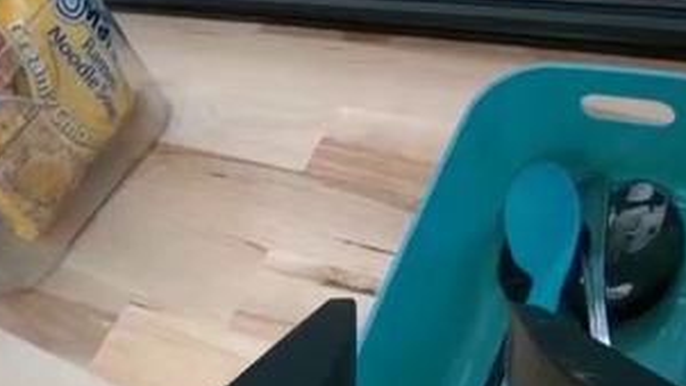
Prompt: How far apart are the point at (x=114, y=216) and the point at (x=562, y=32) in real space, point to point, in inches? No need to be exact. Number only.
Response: 10

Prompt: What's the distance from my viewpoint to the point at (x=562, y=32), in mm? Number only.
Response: 353

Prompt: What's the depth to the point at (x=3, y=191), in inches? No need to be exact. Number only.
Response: 15

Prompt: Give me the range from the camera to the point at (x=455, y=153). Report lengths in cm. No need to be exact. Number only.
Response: 27

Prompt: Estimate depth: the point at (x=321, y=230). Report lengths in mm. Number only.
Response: 351

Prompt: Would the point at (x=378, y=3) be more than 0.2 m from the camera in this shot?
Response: Yes

